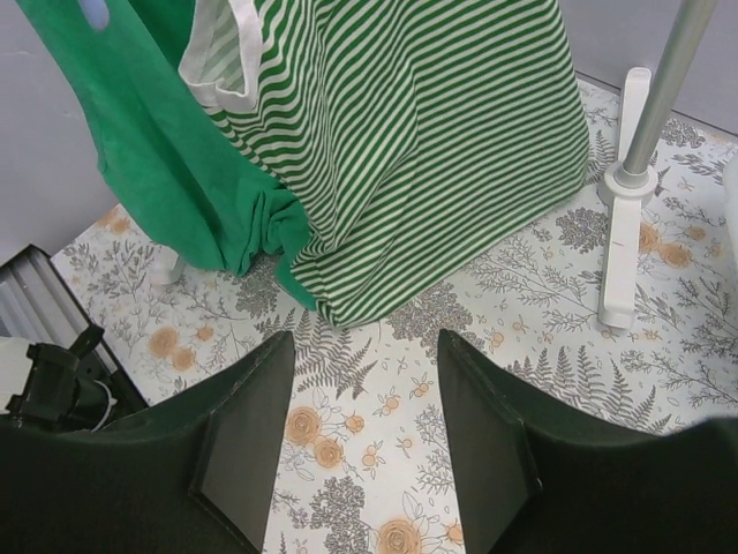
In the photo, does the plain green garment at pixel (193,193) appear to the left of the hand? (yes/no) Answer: yes
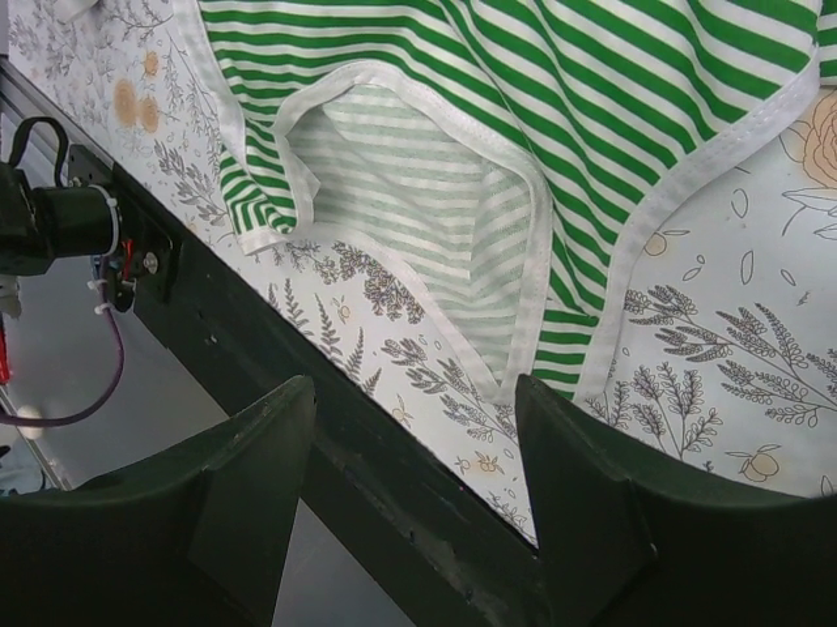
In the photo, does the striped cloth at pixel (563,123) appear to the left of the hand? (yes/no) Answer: no
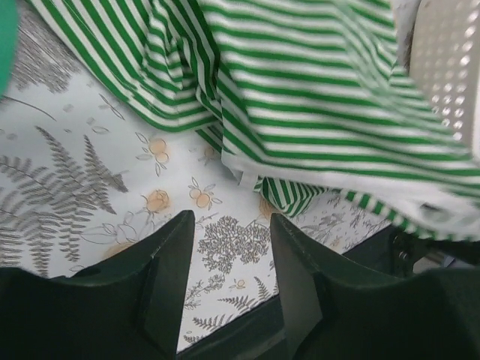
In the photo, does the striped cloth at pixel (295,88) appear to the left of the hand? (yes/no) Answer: no
